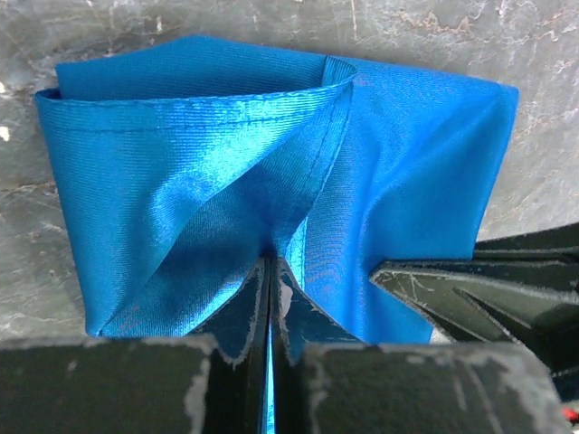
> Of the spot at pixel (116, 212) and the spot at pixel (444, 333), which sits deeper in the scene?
The farther one is the spot at pixel (444, 333).
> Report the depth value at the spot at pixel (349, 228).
0.169 m.
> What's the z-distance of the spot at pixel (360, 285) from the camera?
The camera is 0.190 m from the spot at pixel (360, 285).
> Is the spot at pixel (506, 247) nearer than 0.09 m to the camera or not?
No.
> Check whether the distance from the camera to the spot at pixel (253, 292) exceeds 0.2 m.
No.
